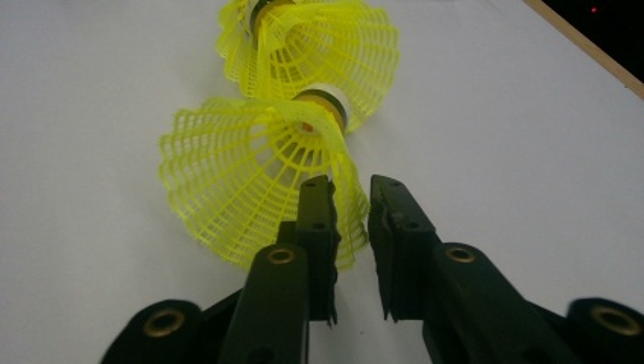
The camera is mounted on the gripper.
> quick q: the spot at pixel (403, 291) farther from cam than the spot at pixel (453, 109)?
nope
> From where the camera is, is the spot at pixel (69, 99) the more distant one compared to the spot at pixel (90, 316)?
yep
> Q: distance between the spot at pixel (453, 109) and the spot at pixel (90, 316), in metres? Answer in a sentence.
It comes to 0.198 m.
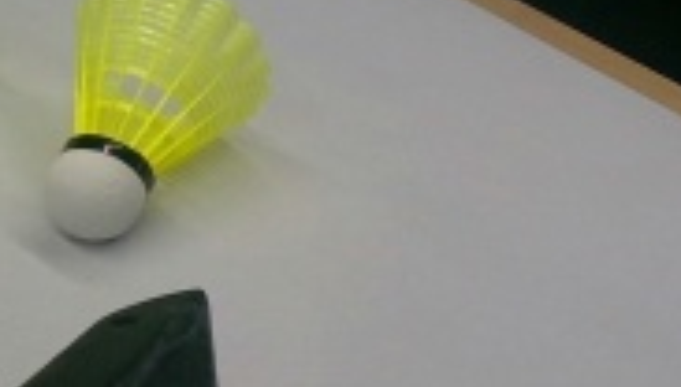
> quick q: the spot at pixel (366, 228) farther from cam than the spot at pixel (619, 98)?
nope
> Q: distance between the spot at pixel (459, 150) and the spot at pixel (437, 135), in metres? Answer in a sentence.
It comes to 0.013 m.
